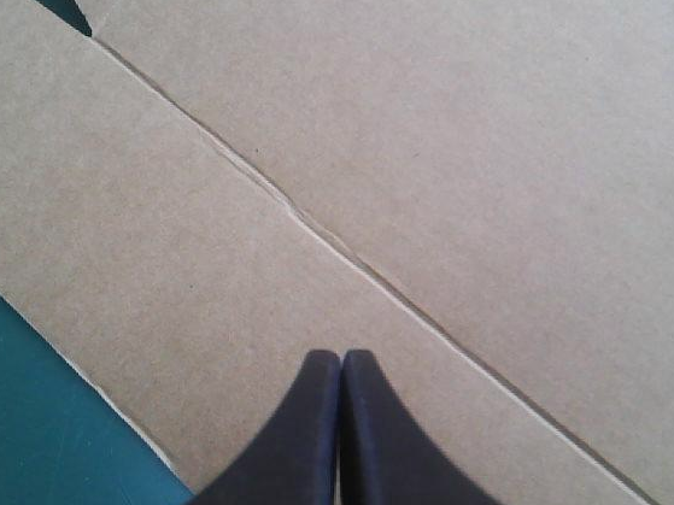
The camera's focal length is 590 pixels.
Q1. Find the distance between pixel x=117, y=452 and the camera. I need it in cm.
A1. That's 21.9 centimeters.

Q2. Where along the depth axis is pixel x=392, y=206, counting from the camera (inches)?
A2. 9.4 inches or so.

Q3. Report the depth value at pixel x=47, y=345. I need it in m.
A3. The camera is 0.232 meters from pixel x=47, y=345.

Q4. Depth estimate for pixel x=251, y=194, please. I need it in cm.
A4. 24.1 centimeters, roughly.

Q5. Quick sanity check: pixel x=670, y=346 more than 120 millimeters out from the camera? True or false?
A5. True.

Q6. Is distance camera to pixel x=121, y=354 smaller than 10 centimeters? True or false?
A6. False.

